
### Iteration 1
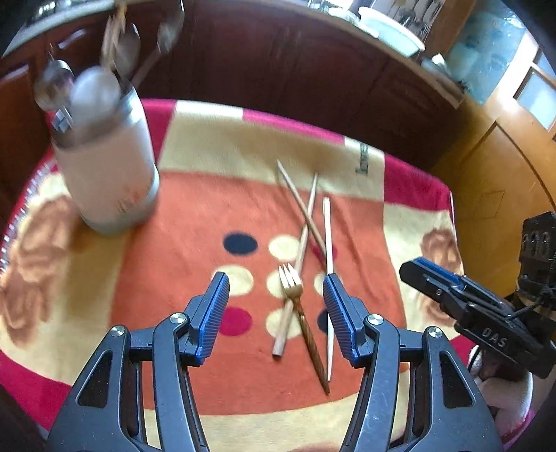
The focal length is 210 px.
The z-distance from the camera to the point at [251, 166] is 0.272 meters.
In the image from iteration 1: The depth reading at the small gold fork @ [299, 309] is 0.202 meters.

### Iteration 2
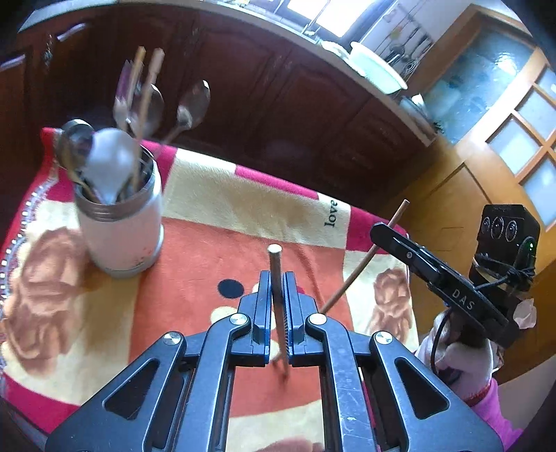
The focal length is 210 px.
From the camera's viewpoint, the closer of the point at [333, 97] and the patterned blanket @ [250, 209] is the patterned blanket @ [250, 209].
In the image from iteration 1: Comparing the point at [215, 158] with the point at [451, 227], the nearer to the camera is the point at [215, 158].
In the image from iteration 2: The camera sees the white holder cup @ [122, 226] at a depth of 0.150 meters.
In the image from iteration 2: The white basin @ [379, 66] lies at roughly 0.696 meters from the camera.
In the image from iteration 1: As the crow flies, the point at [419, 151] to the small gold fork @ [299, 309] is 1.247 meters.
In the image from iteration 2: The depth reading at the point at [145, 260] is 0.215 meters.
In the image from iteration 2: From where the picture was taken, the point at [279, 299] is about 0.110 meters away.
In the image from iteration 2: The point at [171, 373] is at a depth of 0.052 meters.
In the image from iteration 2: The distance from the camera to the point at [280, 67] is 0.684 meters.
